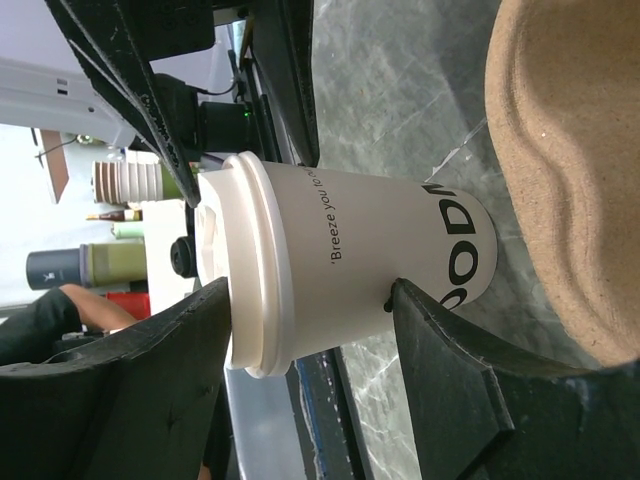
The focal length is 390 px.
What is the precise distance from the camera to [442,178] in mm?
210

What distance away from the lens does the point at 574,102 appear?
0.086 meters

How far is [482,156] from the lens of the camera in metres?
0.185

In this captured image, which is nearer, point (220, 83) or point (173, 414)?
point (173, 414)

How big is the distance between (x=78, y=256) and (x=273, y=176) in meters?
2.604

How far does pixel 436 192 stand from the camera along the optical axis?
0.177m

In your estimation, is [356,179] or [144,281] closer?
[356,179]

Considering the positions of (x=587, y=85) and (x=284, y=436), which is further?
(x=284, y=436)

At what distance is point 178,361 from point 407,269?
89 mm

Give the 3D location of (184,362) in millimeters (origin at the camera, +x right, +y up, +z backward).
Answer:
(-36, -31, -99)

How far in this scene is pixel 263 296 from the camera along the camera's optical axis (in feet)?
0.400

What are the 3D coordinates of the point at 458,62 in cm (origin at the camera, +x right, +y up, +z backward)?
(6.5, 8.8, -19.5)

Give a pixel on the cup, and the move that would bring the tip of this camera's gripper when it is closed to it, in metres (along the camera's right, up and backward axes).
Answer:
(370, 260), offset (0.021, 0.010, 0.008)

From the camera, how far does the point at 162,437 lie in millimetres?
87

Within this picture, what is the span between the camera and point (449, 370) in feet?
0.271

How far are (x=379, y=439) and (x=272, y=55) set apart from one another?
0.261 m

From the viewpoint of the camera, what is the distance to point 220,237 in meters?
0.135

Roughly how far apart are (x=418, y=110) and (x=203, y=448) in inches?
7.71
